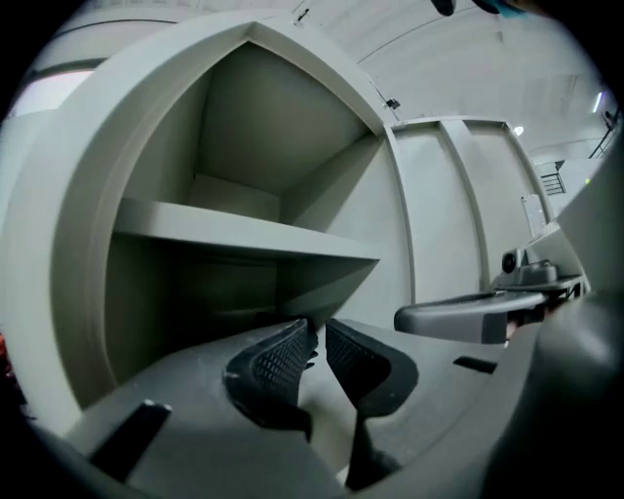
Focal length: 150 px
i need the depth for point [297, 264]
[centimetres] Just the number. 38.8
Taking 90 cm as the threshold, is point [238, 269] beyond it from the camera? Write 1 for yes and 0 for no. 0
How far off is point [314, 199] from whoever took this picture (centimetres)? Just the number. 36.0
Estimate how far from the lens point [410, 145] is. [centimetres] Just the number. 18.7
please estimate depth for point [230, 173]
[centimetres] Just the number. 36.7
Let me know the depth of point [329, 211]. [centimetres] Just the number. 31.5
